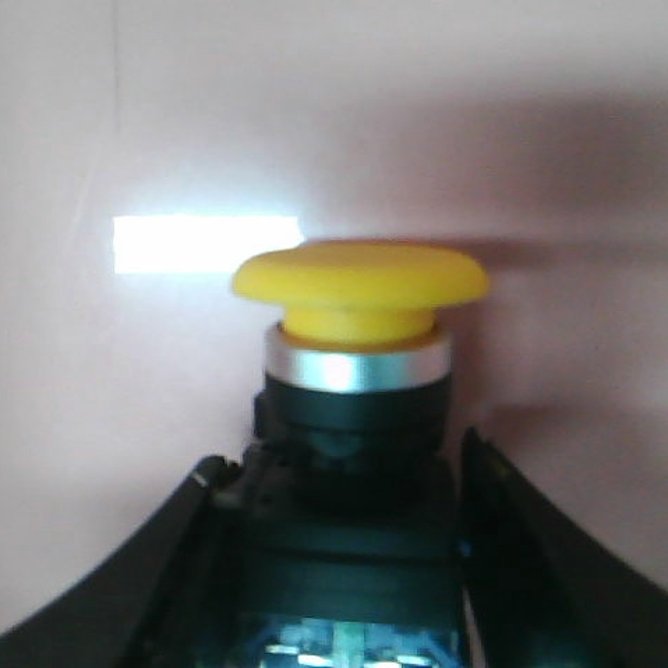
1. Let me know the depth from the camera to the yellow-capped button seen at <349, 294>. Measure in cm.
around 8.9 cm
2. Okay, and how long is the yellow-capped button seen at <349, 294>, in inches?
around 1.4 in
